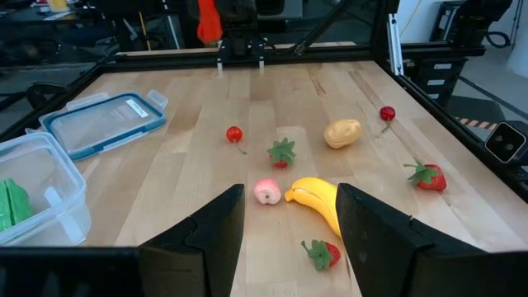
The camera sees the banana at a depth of 29.7 cm.
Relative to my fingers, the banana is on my right.
